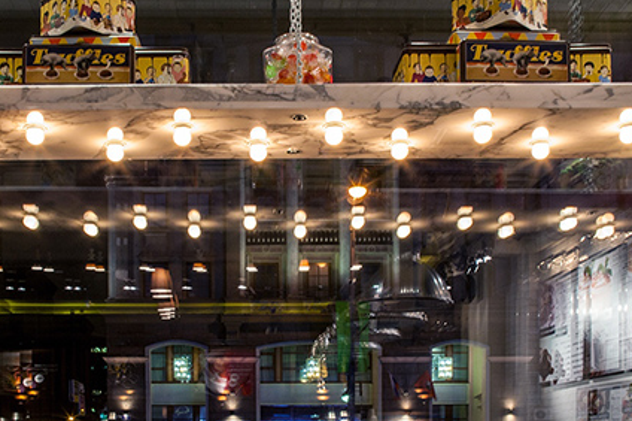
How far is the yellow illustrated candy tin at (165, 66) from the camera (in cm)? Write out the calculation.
Edges: (134, 66), (190, 66)
Physical span ≈ 18.2 cm
Span in pixels = 190 - 134 = 56 px
Focal length ≈ 860 px
Depth = focal length × physical span / span in pixels = 860 × 18.2 / 56 = 279.5 cm
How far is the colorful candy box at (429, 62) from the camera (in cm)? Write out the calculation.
Edges: (392, 73), (458, 73)
Physical span ≈ 21.6 cm
Span in pixels = 458 - 392 = 66 px
Depth = focal length × physical span / span in pixels = 860 × 21.6 / 66 = 281.5 cm
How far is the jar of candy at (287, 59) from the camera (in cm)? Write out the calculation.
Edges: (262, 58), (332, 58)
Physical span ≈ 22.8 cm
Span in pixels = 332 - 262 = 70 px
Depth = focal length × physical span / span in pixels = 860 × 22.8 / 70 = 280.1 cm
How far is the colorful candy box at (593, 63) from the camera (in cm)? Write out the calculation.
Edges: (569, 63), (611, 63)
Physical span ≈ 13.8 cm
Span in pixels = 611 - 569 = 42 px
Depth = focal length × physical span / span in pixels = 860 × 13.8 / 42 = 282.6 cm
